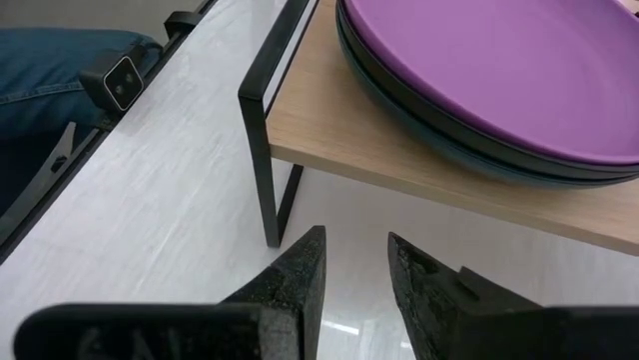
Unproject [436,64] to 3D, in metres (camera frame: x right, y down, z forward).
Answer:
(0.057, -0.058, 0.160)

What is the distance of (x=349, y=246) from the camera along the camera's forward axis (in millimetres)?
288

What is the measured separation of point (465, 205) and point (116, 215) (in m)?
0.274

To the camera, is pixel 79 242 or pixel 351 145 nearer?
pixel 351 145

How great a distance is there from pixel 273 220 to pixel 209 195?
0.300 ft

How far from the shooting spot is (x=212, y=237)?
27.7 cm

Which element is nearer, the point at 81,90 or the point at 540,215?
the point at 540,215

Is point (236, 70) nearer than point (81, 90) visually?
Yes

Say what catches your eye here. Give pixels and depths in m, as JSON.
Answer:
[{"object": "purple plate", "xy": [519, 69], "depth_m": 0.178}, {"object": "shelf", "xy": [419, 159], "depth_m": 0.167}, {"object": "darker plate", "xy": [438, 126], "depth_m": 0.133}]

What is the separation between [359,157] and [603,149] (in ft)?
0.378

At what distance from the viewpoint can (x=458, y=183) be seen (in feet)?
0.533

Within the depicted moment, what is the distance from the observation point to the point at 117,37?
0.604m

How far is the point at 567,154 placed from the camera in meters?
0.125

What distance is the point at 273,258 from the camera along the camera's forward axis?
27.4 cm

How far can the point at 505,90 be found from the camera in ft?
0.543

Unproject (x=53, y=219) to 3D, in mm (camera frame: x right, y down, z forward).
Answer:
(-223, 31, 268)

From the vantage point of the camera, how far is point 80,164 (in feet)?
0.976

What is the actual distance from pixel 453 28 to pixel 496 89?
4.5 centimetres
